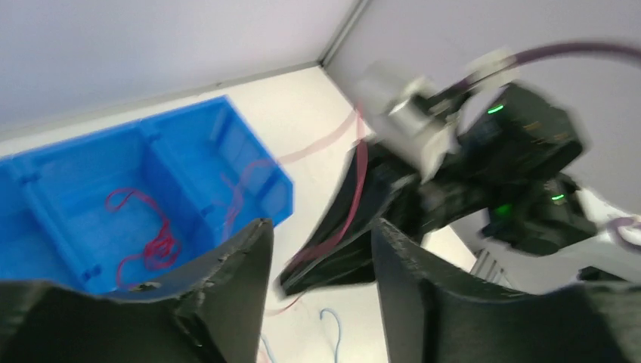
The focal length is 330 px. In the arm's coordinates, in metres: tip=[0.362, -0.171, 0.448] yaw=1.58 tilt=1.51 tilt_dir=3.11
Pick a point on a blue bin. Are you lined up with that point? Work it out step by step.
Blue bin: pixel (170, 155)
Going straight down, the gripper lands at: (178, 349)
Offset right in the picture ≈ -0.085 m
Offset up in the picture ≈ 0.238 m
Picture right, in the arm's axes = (cos(yaw), sin(yaw)) = (cos(1.58), sin(1.58)) = (-0.009, 1.000)
Picture up, in the arm's axes = (-sin(yaw), cos(yaw)) = (-1.000, -0.009)
Move = offset right × picture right + offset up × picture up = -0.085 × (-0.009, 1.000) + 0.238 × (-1.000, -0.009) = (-0.237, -0.087) m
Target = tip + move = (0.362, -0.171) + (-0.237, -0.087) = (0.125, -0.258) m
Distance to move = √((-0.237)² + (-0.087)²) = 0.252 m
Lined up (within 0.02 m)? 0.252 ≥ 0.02, so no
